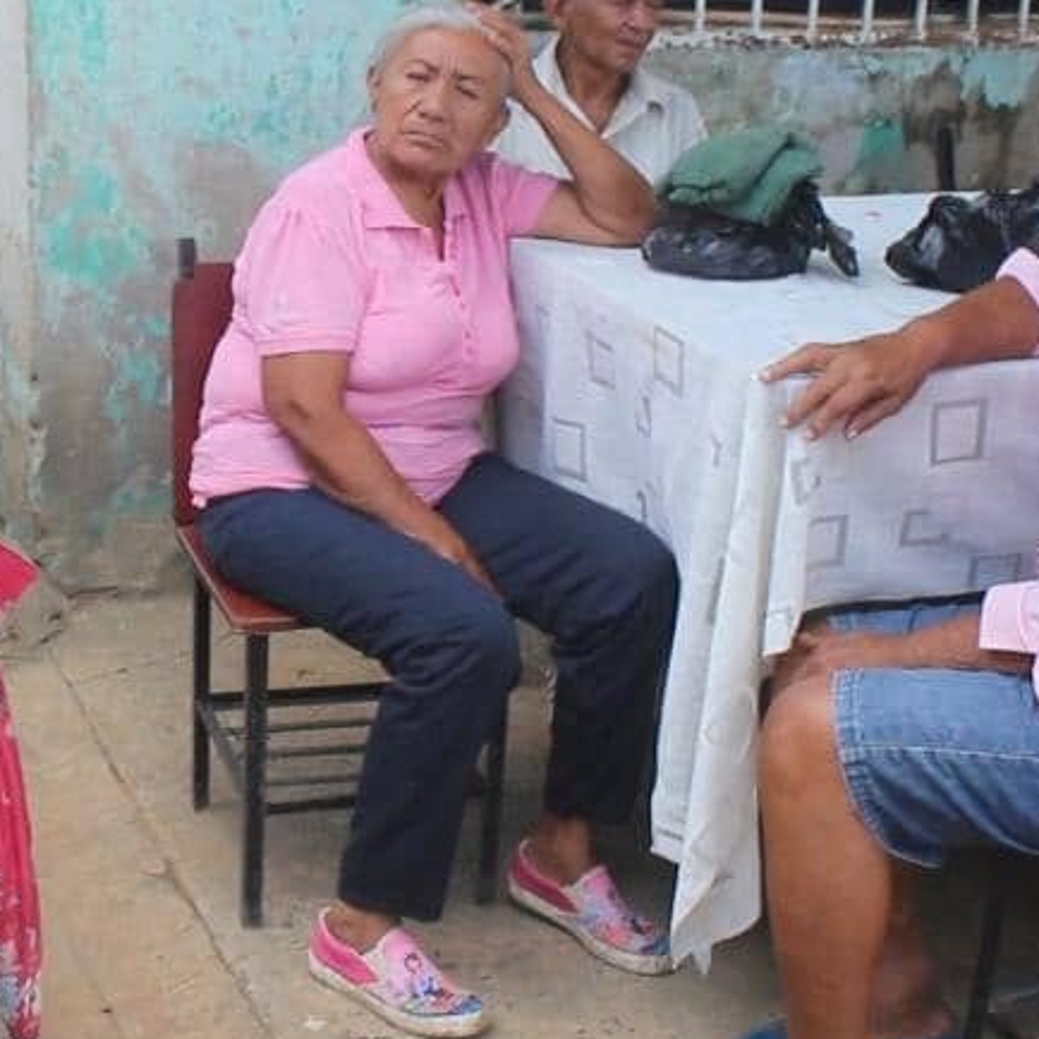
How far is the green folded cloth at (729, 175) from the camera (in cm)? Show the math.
Opposite edges: (679, 158), (814, 181)
Physical size ≈ 20.5 cm
Apparent size = √((814 − 679)² + (181 − 158)²) = 137 px
Focal length ≈ 2050 px
Distance from the camera = focal length × physical size / apparent size = 2050 × 20.5 / 137 = 306.8 cm
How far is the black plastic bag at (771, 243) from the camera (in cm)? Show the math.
Opposite edges: (641, 248), (851, 238)
Physical size ≈ 32.0 cm
Apparent size = √((851 − 641)² + (248 − 238)²) = 210 px
Distance from the camera = focal length × physical size / apparent size = 2050 × 32.0 / 210 = 312.4 cm
